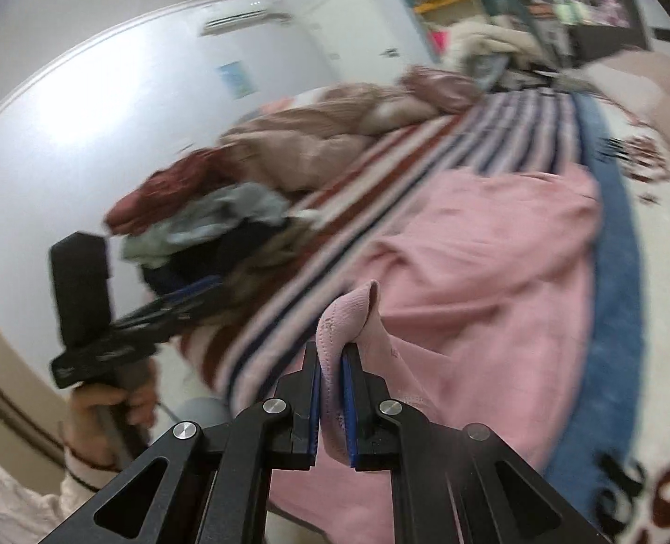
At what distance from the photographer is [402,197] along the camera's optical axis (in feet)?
1.720

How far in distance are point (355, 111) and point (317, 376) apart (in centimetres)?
100.2

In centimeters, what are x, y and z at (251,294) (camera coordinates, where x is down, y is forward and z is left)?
(3.6, 45.3, 13.5)

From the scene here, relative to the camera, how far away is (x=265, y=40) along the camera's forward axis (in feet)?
7.561

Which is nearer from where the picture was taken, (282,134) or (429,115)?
(282,134)

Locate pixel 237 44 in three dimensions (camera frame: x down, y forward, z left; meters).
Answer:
(-2.315, 2.121, 0.956)

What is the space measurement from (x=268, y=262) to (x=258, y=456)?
0.432 m

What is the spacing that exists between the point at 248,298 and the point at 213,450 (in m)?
0.401

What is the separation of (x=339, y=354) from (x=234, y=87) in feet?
9.612

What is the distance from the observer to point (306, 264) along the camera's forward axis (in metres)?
0.473

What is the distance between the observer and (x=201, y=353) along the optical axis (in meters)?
0.437

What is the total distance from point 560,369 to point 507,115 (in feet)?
2.777

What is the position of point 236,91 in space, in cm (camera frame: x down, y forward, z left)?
(-172.4, 224.2, 92.0)

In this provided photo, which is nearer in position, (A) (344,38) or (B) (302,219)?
(B) (302,219)

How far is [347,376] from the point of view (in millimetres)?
97

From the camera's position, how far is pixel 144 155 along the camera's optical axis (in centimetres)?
179.0

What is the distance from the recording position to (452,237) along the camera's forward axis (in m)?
0.329

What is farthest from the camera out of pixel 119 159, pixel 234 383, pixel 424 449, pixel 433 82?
pixel 119 159

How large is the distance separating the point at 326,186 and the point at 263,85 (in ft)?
8.000

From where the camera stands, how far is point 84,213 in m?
1.513

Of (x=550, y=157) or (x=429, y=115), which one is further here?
(x=429, y=115)

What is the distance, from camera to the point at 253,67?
229.8 centimetres

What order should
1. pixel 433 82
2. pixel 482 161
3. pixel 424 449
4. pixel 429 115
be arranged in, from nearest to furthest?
1. pixel 424 449
2. pixel 482 161
3. pixel 433 82
4. pixel 429 115
